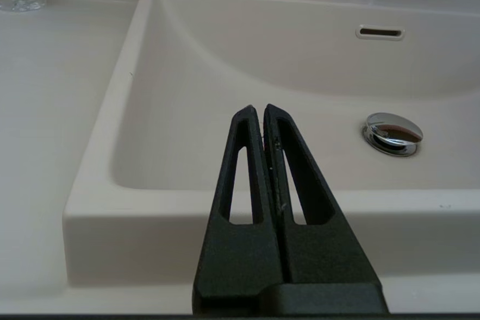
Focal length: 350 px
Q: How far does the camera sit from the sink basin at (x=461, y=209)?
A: Estimated at 180 millimetres.
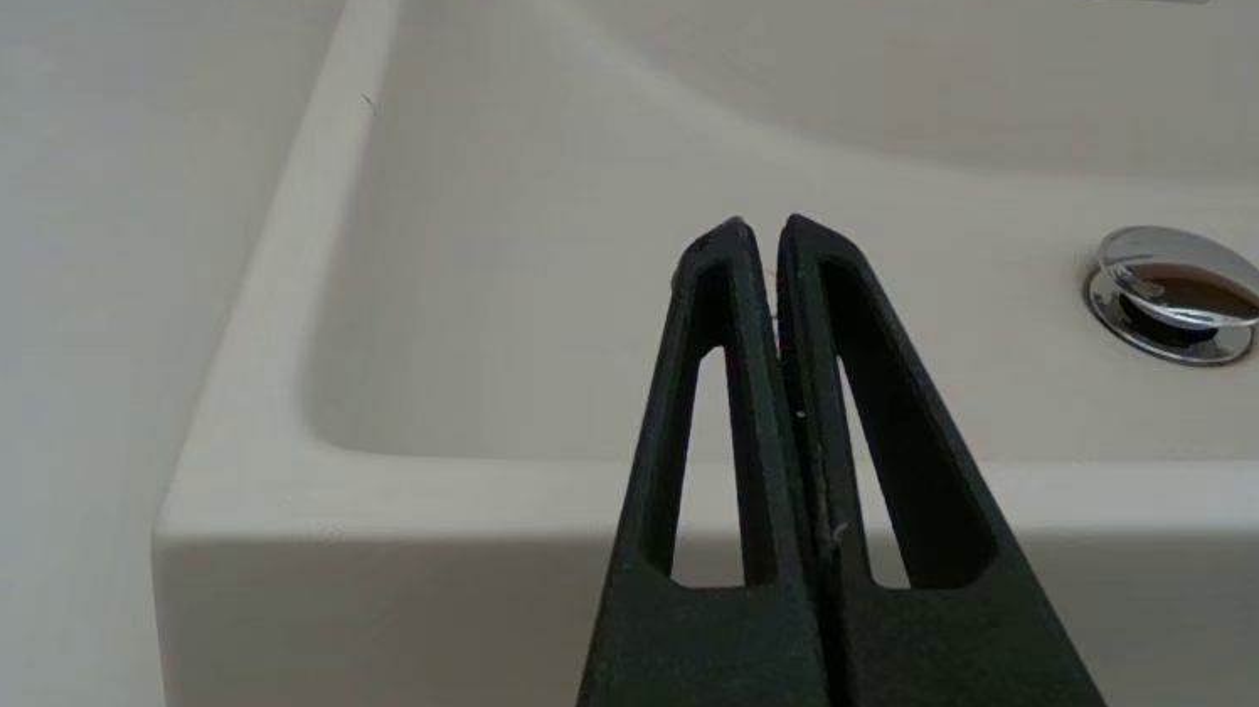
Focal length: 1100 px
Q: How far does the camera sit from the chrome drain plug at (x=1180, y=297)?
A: Estimated at 405 millimetres.
